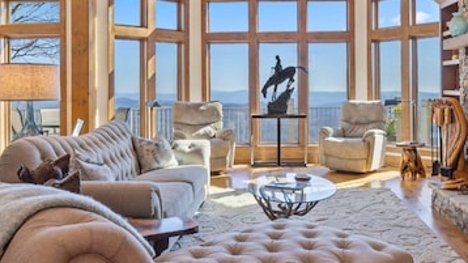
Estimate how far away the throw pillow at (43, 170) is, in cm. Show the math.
Edge pixels: (17, 178), (69, 164)
Physical size ≈ 28.6 cm
Size in the image = √((69 − 17)² + (178 − 164)²) = 54 px
Focal length ≈ 490 px
Distance = focal length × physical size / size in the image = 490 × 28.6 / 54 = 259.5 cm
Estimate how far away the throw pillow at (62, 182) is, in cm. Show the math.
Edge pixels: (43, 184), (81, 185)
Physical size ≈ 19.3 cm
Size in the image = √((81 − 43)² + (185 − 184)²) = 38 px
Distance = focal length × physical size / size in the image = 490 × 19.3 / 38 = 248.9 cm
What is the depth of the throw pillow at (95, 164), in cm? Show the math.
Edge pixels: (70, 169), (112, 171)
Physical size ≈ 30.4 cm
Size in the image = √((112 − 70)² + (171 − 169)²) = 42 px
Distance = focal length × physical size / size in the image = 490 × 30.4 / 42 = 354.7 cm
